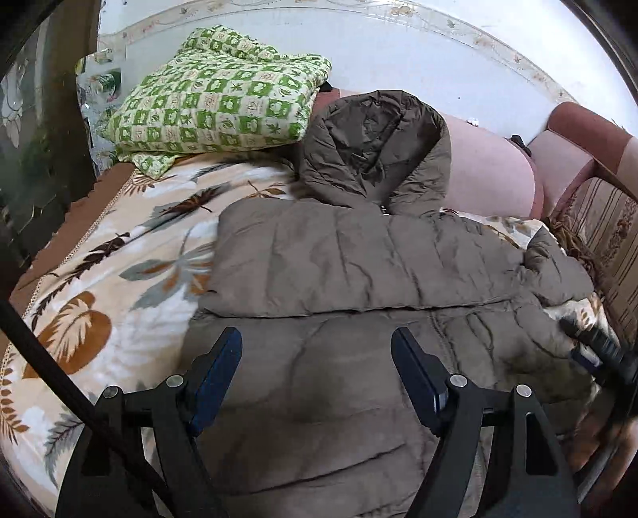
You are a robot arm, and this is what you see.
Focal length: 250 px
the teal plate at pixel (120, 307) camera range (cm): Not in this picture
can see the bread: False
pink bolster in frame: True
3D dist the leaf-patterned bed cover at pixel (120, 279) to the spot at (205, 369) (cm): 28
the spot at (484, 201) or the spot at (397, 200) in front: spot at (397, 200)
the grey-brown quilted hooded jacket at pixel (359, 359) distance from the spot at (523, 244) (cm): 56
